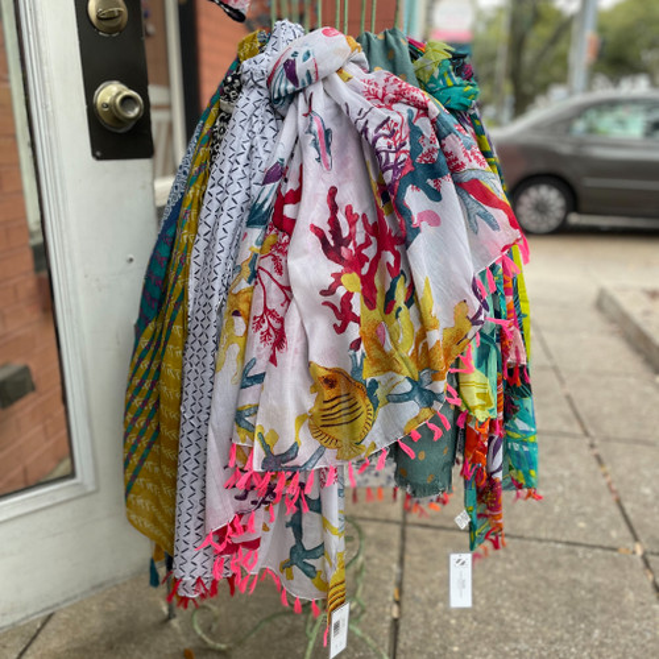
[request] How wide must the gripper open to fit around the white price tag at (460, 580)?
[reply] 0.03 m
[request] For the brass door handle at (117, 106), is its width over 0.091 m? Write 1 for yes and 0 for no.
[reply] 0
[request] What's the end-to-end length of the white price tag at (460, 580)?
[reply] 0.08 m
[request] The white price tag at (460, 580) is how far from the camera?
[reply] 1.44 m
